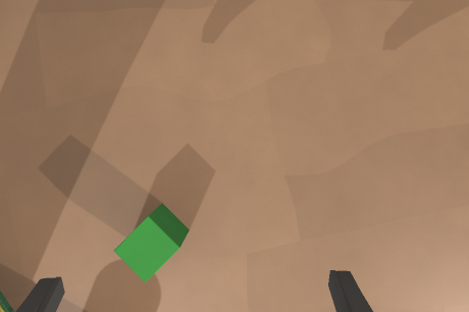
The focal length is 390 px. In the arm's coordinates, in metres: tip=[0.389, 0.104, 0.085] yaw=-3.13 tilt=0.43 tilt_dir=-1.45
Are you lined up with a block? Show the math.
Block: pixel (153, 242)
Going straight down, the gripper lands at: (217, 217)
Offset right in the picture ≈ -0.033 m
Offset up in the picture ≈ -0.005 m
Picture right, in the arm's axes = (cos(yaw), sin(yaw)) = (cos(-3.13), sin(-3.13)) = (-1.000, -0.012)
Picture up, in the arm's axes = (-sin(yaw), cos(yaw)) = (0.012, -1.000)
Move = offset right × picture right + offset up × picture up = -0.033 × (-1.000, -0.012) + (-0.005) × (0.012, -1.000) = (0.033, 0.005) m
Goal = tip + move = (0.389, 0.104) + (0.033, 0.005) = (0.422, 0.109) m
Distance to move = √(0.033² + 0.005²) = 0.033 m
Lined up (within 0.02 m)? 0.033 ≥ 0.02, so no
